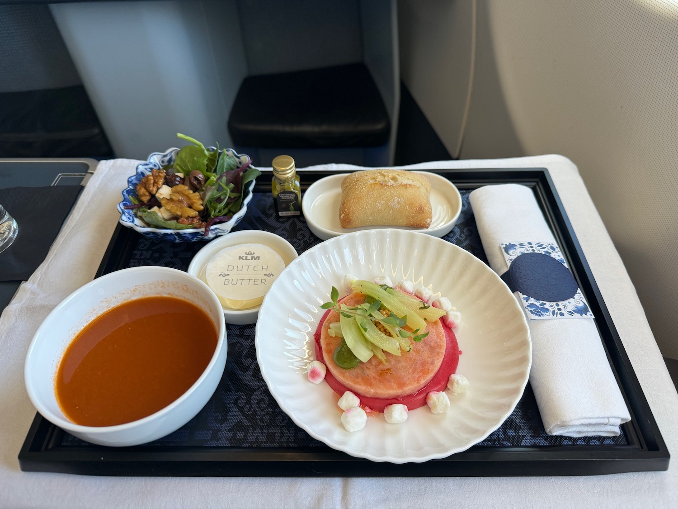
The physical length of the black serving tray comes to roughly 15.6 in.
Measured point to point, the white scalloped plate @ 476,339 and the rolled white napkin @ 553,340 are 2.1 in apart.
Seen from the camera, the blue and white delft salad bowl lies at a depth of 17.0 in.
From the image, the width of the blue and white delft salad bowl is estimated at 4.2 in.
